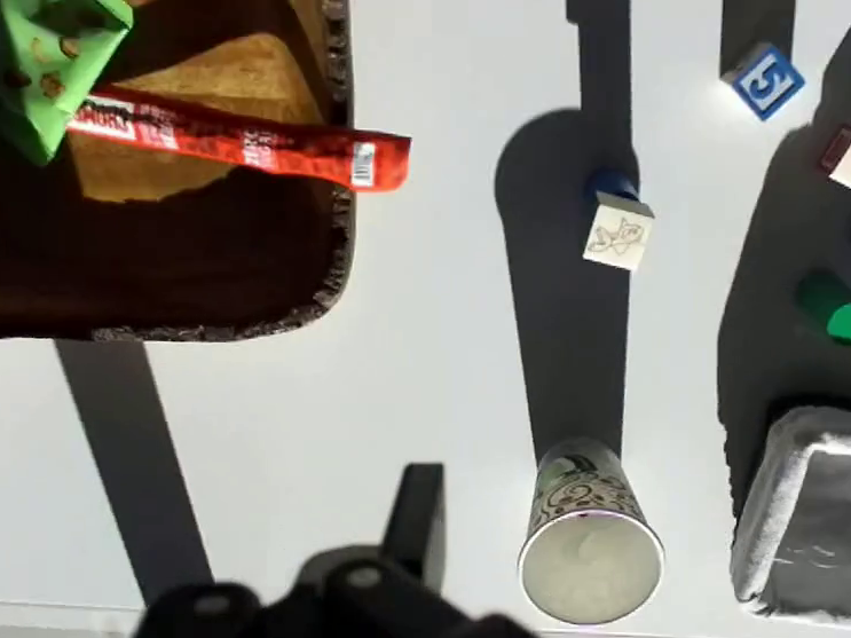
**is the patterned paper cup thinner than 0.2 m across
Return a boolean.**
True

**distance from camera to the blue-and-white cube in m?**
Roughly 0.457 m.

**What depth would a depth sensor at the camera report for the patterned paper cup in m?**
Roughly 0.514 m.

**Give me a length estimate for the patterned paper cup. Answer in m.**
Roughly 0.118 m.

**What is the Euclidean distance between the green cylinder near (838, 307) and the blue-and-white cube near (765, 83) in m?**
Roughly 0.132 m.

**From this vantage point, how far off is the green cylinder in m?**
Roughly 0.486 m.

